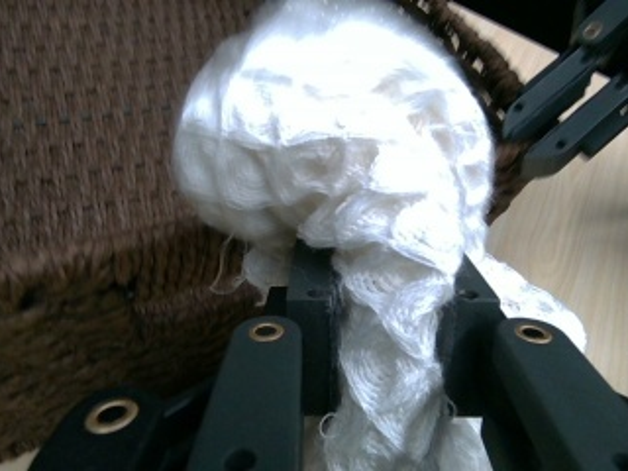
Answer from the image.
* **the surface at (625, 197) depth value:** 33.5 cm
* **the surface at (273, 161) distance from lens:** 7.9 cm
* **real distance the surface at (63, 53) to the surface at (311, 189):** 31.6 cm
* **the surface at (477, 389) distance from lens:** 7.5 cm
